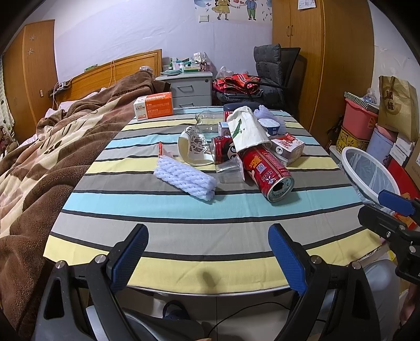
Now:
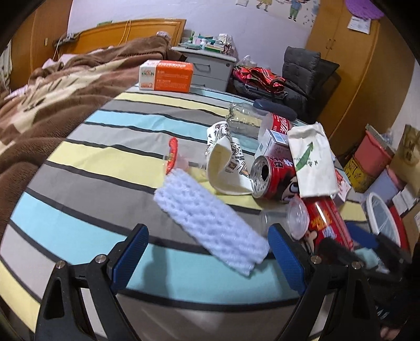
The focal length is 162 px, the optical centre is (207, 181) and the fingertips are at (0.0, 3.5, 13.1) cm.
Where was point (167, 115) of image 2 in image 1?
[159, 133]
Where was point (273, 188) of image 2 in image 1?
[219, 153]
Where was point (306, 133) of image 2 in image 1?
[235, 115]
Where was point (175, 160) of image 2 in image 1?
[161, 151]
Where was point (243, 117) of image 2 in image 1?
[207, 121]
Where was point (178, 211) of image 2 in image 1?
[165, 175]
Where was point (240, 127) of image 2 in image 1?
[207, 128]
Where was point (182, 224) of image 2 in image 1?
[168, 180]
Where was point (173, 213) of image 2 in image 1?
[163, 176]
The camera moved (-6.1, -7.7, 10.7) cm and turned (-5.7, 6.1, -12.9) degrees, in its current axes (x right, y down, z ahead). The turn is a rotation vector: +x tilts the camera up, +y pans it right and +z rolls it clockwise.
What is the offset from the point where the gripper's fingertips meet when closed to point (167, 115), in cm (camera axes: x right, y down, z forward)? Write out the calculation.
In image 1: (159, 133)
Lens distortion: small
With the camera's turn undone = (159, 133) rotated by (5.7, -6.1, 12.9) degrees = (152, 100)
Shift in x = 152 - 167 = -15 px
Pixels from centre = 152 - 207 = -55 px
Depth = (focal length * move right - pixels from centre * move ahead) / shift = (162 * (-6.1) - (-55) * 10.7) / (-15) = (-988.2 - (-588.5)) / (-15) = -399.7 / (-15) = 26.6 cm
Right of the camera ≈ -7.2 cm
Down from the camera ≈ -11.7 cm
Offset = (right, down, depth) - fingertips = (-7.2, -11.7, 26.6) - (0.0, 3.5, 13.1) = (-7.2, -15.2, 13.5) cm
Between the fingers? no
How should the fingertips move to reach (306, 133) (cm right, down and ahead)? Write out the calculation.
In image 1: (235, 115)
Lens distortion: too large to triangulate
Estimated depth ≈ 15.0 cm
Right of the camera ≈ 11.0 cm
Down from the camera ≈ -5.3 cm
Offset = (right, down, depth) - fingertips = (11.0, -5.3, 15.0) - (0.0, 3.5, 13.1) = (11.0, -8.8, 1.9) cm
Between the fingers? no
